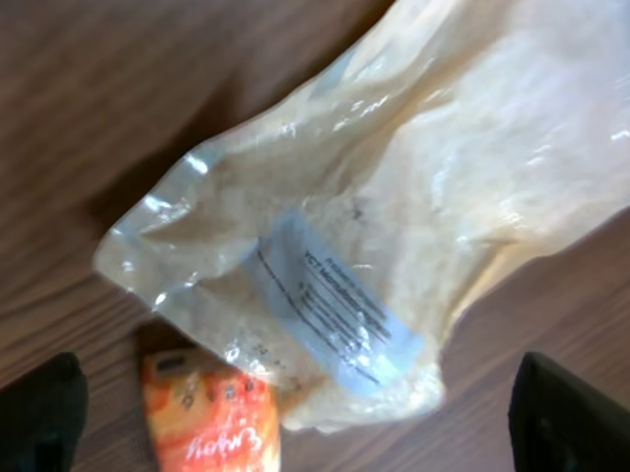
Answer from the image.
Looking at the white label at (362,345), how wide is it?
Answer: 1.2 inches
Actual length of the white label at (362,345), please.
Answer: 2.7 inches
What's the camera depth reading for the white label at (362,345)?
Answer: 6.2 inches
